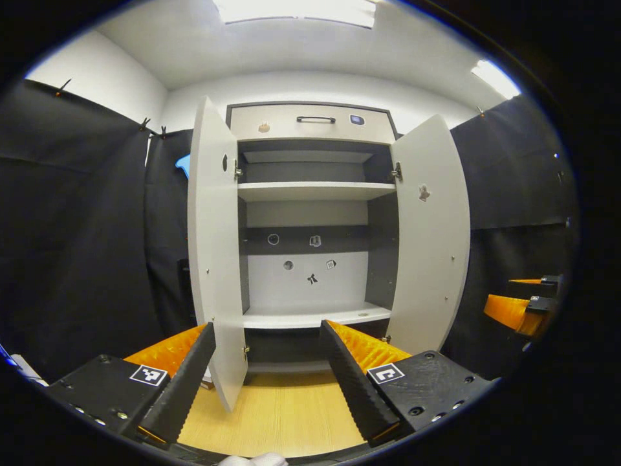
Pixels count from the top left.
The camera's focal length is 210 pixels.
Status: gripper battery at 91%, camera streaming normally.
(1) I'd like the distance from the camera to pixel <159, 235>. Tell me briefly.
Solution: It's 81.9 cm away.
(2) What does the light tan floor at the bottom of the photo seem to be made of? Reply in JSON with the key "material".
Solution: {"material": "wood or wood-look laminate"}
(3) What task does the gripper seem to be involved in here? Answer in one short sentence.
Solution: It seems to be opening or closing the doors of a cabinet.
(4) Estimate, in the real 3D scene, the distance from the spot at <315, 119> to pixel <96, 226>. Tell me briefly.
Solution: Roughly 92.6 cm.
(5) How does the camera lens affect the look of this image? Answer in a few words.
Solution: Wide fisheye view with dark, curved edges.
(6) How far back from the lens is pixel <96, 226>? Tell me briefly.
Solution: Estimated at 48.2 cm.
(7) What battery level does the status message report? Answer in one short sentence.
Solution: The gripper battery is at 91%.
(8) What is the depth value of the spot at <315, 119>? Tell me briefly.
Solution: Roughly 52.4 cm.
